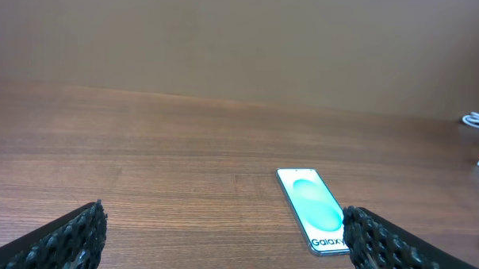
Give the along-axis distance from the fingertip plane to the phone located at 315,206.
About 7.6 inches
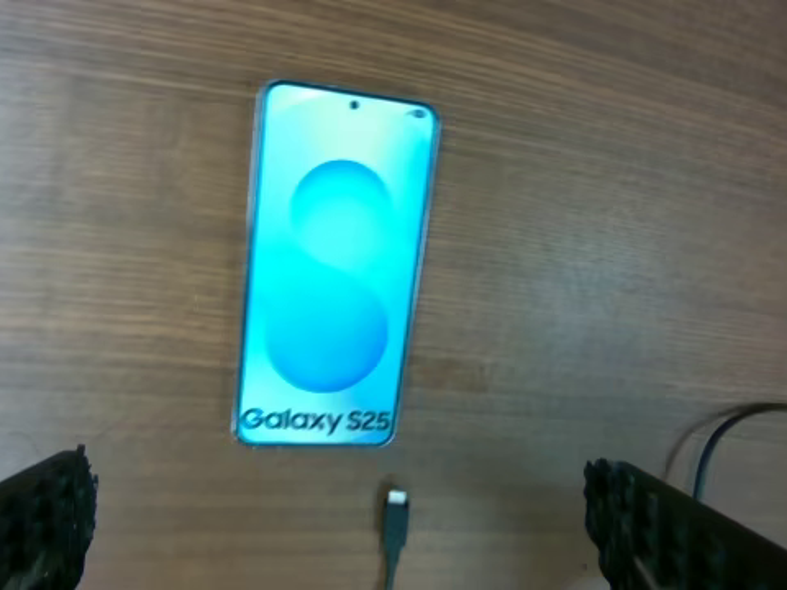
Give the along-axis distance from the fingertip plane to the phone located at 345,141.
About 5.4 inches
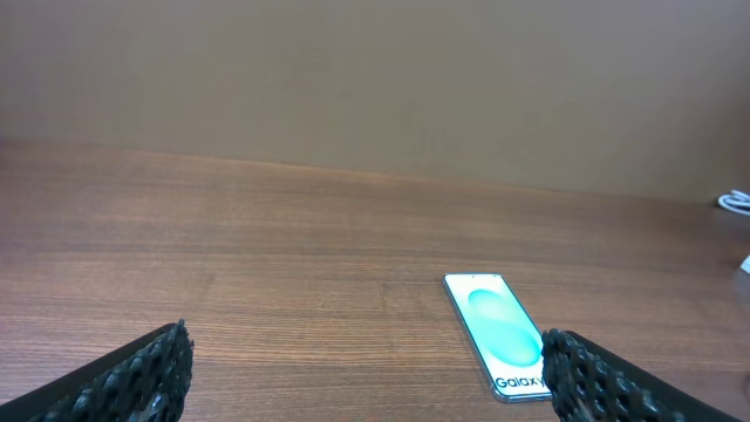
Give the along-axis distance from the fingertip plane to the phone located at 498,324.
About 7.9 inches
